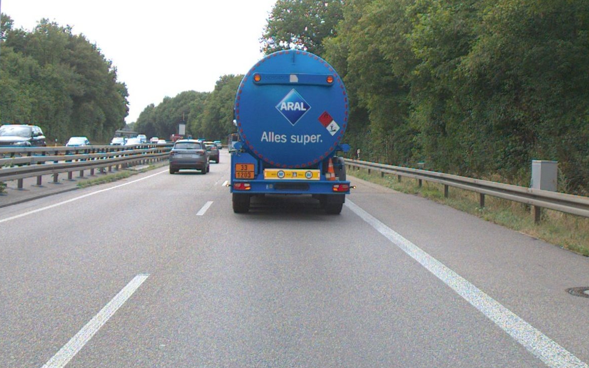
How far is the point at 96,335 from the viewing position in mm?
6608

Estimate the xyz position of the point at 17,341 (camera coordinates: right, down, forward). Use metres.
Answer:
(-2.15, 1.16, 6.38)

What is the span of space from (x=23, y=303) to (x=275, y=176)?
8411mm

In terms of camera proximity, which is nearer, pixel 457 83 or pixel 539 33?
pixel 539 33

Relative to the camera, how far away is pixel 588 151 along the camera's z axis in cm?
2141

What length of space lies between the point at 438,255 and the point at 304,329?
17.4ft

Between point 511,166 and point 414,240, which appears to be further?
point 511,166

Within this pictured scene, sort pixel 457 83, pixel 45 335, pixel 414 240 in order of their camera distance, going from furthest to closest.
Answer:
1. pixel 457 83
2. pixel 414 240
3. pixel 45 335

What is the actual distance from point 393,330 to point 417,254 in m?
5.00

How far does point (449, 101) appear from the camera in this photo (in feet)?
118

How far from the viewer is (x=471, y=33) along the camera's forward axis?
85.4 ft

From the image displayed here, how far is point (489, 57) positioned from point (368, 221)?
8.94 metres

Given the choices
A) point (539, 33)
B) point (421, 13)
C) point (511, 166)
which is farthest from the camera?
point (421, 13)

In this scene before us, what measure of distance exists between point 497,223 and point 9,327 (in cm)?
1172

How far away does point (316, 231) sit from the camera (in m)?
15.0

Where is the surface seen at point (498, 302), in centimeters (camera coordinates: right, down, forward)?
(205, 113, 820)

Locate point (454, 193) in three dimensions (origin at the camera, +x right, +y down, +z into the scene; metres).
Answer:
(4.85, 0.27, 24.59)

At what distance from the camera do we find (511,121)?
88.9 feet

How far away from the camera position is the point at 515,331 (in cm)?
693

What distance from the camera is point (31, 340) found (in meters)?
6.37

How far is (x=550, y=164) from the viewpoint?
19091 mm

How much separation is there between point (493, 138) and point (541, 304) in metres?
21.7

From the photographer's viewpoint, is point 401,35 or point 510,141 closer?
point 510,141
